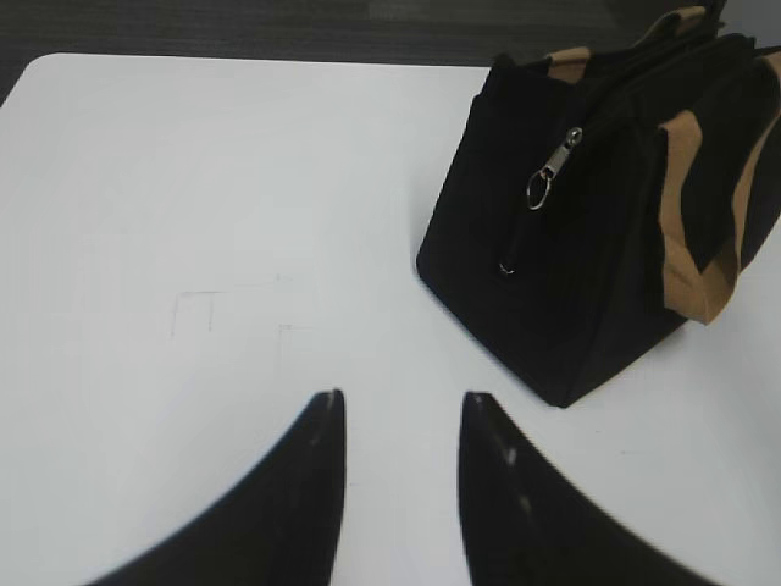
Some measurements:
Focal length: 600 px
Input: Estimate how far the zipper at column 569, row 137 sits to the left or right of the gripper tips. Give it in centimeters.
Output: Maybe 8.1 centimeters to the right.
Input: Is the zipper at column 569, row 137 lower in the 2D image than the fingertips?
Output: No.
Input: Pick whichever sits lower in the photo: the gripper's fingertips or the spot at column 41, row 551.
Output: The spot at column 41, row 551 is lower in the photo.
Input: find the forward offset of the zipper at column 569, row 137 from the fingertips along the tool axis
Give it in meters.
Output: Estimated 0.194 meters.
